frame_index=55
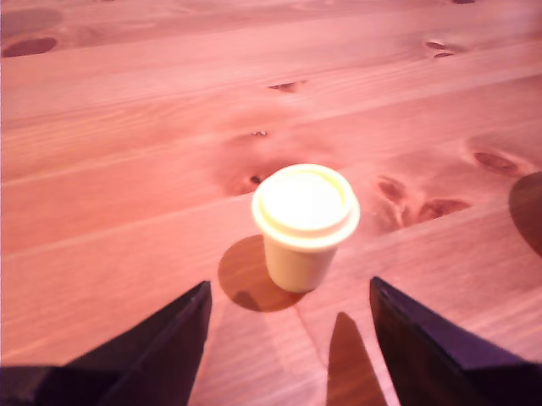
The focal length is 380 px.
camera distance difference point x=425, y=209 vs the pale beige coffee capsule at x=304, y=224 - 2.7 inches
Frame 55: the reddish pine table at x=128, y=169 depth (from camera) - 7.6 inches
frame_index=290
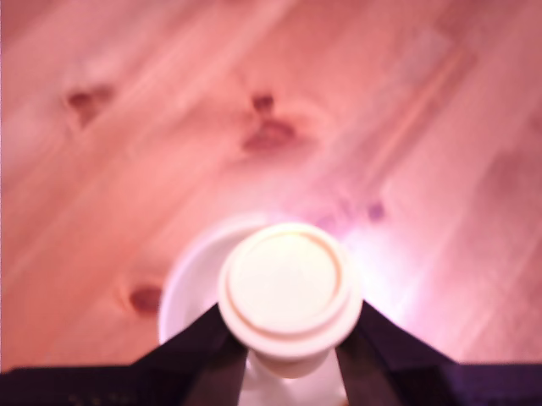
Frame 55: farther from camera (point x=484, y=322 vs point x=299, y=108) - point x=299, y=108
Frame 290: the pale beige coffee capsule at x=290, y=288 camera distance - 3.4 inches
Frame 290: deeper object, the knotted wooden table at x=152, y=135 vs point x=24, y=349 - the knotted wooden table at x=152, y=135
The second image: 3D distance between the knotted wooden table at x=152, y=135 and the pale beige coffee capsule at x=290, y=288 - 7.9 inches
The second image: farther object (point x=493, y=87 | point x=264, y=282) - point x=493, y=87
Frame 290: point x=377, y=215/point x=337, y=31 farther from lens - point x=337, y=31
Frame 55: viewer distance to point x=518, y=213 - 7.3 inches
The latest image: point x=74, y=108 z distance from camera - 10.3 inches
